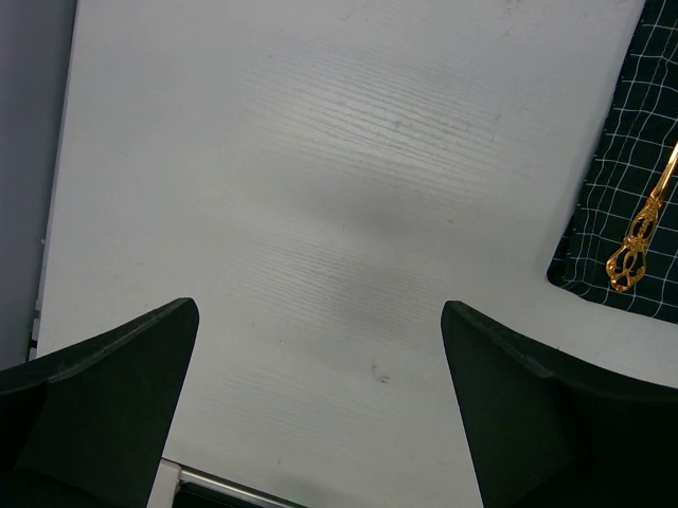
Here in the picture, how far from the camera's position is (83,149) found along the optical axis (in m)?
0.307

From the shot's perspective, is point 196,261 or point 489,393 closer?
point 489,393

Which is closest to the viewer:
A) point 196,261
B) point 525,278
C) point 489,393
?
point 489,393

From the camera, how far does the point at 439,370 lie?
304mm

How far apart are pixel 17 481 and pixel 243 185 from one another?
0.804ft

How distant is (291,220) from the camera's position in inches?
11.65

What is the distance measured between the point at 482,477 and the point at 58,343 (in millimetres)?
361

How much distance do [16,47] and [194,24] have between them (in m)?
0.135

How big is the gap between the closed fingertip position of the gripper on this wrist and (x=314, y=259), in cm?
15.2

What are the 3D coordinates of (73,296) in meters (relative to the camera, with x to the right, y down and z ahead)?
(-0.212, 0.029, 0.334)

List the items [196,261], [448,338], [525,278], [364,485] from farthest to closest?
[364,485] → [196,261] → [525,278] → [448,338]

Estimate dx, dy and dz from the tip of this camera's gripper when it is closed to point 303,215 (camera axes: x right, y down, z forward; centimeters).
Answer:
(-1.6, -4.9, 14.5)

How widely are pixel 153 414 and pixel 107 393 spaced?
0.026m

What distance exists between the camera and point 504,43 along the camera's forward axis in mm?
254

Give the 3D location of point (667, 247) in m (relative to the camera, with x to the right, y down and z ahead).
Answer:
(0.213, -0.009, 0.261)

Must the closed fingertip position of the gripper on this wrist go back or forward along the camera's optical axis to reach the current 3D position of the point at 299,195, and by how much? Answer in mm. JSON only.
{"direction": "forward", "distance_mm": 142}

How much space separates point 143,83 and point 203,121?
52mm

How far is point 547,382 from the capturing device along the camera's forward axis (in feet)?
0.256

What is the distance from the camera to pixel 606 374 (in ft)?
0.268

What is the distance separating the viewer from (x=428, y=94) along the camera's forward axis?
0.874 feet

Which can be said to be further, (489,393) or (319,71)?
(319,71)

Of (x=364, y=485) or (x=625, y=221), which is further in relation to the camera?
(x=364, y=485)

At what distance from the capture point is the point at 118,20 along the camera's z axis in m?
0.284

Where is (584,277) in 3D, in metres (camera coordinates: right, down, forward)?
(0.164, 0.011, 0.269)

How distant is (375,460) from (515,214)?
21.6 centimetres

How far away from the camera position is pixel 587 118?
10.08 inches

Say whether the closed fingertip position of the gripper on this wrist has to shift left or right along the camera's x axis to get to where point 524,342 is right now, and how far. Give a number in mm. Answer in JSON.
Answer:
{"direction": "right", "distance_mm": 52}
